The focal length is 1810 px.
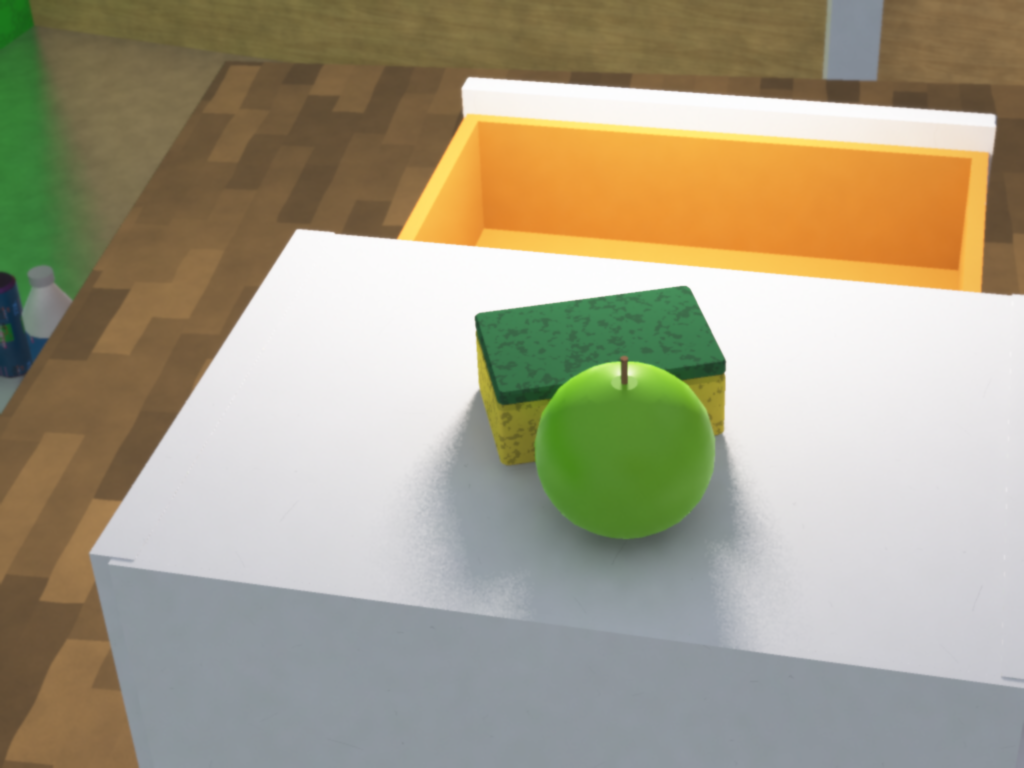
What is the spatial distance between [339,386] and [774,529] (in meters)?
0.188

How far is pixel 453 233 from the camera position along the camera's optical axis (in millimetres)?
953

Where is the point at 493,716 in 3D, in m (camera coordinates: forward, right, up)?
(0.638, -0.007, -0.118)

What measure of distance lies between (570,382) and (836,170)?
368 millimetres

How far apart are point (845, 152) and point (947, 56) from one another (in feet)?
9.731

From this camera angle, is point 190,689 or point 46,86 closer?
point 190,689

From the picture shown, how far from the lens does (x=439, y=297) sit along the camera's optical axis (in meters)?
0.772

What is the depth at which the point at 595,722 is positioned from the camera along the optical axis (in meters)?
0.628

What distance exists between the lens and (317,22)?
4305 mm

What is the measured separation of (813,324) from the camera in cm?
74.4

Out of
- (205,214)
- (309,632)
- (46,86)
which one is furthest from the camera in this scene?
(46,86)

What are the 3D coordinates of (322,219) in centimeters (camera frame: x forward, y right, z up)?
(191.2, -20.1, 17.4)

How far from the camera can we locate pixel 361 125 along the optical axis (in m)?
2.083

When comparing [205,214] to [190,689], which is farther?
[205,214]

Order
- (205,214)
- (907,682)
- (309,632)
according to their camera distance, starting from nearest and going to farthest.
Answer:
(907,682) → (309,632) → (205,214)

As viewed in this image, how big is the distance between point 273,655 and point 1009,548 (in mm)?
262

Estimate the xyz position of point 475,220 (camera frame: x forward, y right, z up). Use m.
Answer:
(0.996, -0.020, 0.090)

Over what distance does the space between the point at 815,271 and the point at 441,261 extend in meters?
0.259

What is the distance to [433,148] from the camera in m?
2.031

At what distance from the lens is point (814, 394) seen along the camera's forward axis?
704 mm

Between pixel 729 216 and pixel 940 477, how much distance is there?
34.2 cm

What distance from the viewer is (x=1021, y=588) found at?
60.9 cm

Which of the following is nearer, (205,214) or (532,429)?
(532,429)
